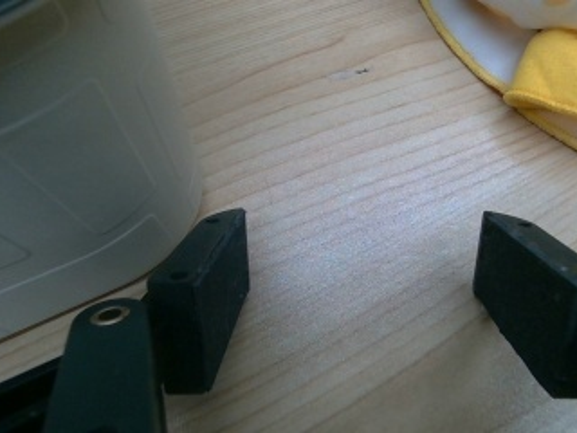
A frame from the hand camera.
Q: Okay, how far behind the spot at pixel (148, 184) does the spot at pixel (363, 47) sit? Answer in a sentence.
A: The depth of the spot at pixel (363, 47) minus the depth of the spot at pixel (148, 184) comes out to 6.1 cm.
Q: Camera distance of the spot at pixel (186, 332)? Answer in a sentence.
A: The spot at pixel (186, 332) has a depth from the camera of 6.8 cm.
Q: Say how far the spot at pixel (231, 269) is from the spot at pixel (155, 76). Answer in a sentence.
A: As the crow flies, the spot at pixel (231, 269) to the spot at pixel (155, 76) is 4.2 cm.
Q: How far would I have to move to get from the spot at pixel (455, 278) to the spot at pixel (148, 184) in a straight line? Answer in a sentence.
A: The distance from the spot at pixel (455, 278) to the spot at pixel (148, 184) is 8.3 cm.
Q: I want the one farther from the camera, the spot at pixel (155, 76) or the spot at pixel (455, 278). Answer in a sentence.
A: Of the spot at pixel (155, 76) and the spot at pixel (455, 278), the one sitting further away is the spot at pixel (455, 278).
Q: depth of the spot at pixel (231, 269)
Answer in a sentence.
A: The spot at pixel (231, 269) sits 8.2 cm from the camera.
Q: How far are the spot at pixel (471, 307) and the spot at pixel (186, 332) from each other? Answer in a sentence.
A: Between the spot at pixel (471, 307) and the spot at pixel (186, 332), the distance is 7.4 cm.
